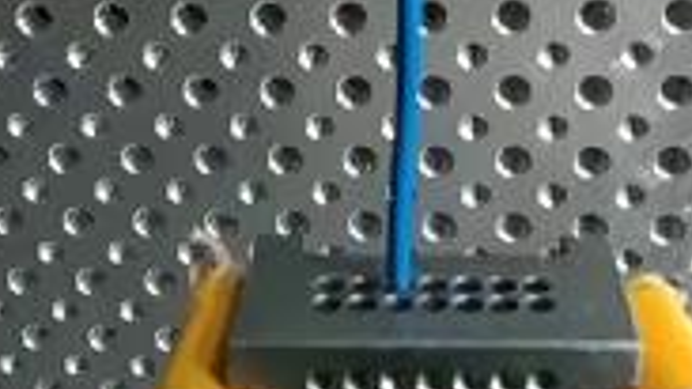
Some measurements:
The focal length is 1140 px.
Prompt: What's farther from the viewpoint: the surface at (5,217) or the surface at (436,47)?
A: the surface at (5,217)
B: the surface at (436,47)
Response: A

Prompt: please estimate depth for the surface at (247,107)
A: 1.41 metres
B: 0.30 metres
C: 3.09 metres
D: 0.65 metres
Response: B

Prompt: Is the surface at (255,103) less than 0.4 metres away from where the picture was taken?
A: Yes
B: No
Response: A

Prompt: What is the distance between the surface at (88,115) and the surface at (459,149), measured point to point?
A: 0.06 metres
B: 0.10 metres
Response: B

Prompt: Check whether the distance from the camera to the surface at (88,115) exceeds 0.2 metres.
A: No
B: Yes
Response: B

